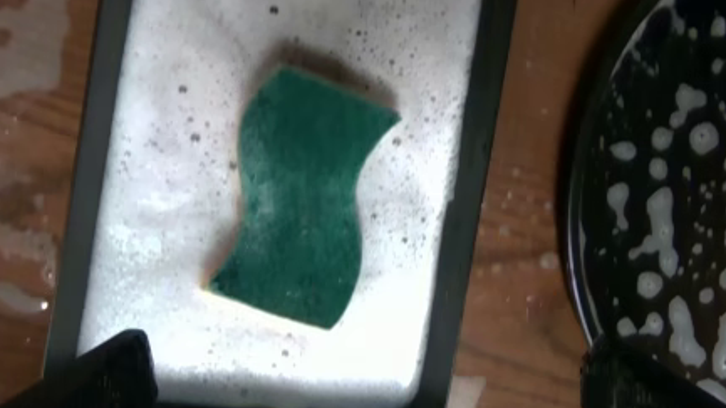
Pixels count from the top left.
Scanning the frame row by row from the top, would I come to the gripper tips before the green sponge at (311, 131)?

no

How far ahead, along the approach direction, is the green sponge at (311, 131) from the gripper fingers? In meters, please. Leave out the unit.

0.170

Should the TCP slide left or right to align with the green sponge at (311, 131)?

left

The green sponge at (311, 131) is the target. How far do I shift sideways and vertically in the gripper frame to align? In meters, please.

0.027 left and 0.026 down

